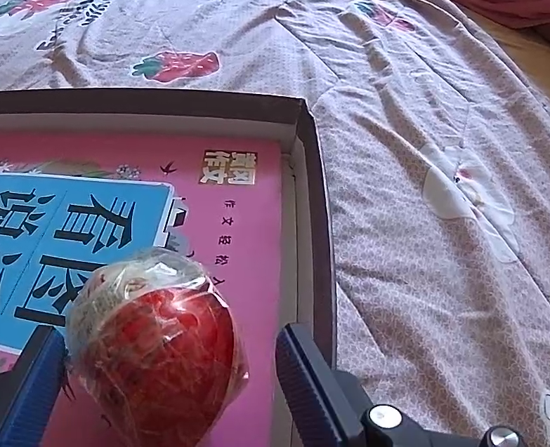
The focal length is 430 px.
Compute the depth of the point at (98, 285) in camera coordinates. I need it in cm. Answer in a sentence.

The point at (98, 285) appears at a camera distance of 11.5 centimeters.

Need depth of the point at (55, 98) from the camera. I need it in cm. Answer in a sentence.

The estimated depth of the point at (55, 98) from the camera is 25.0 centimeters.

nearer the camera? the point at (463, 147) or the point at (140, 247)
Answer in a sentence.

Between the point at (463, 147) and the point at (140, 247), the one more in the foreground is the point at (140, 247).

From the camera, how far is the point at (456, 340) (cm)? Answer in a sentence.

From the lens, the point at (456, 340) is about 17.4 centimeters away.

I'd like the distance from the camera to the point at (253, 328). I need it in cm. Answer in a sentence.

From the viewpoint of this photo, the point at (253, 328) is 16.6 centimeters away.

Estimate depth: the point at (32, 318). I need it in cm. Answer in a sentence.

From the viewpoint of this photo, the point at (32, 318) is 15.6 centimeters away.

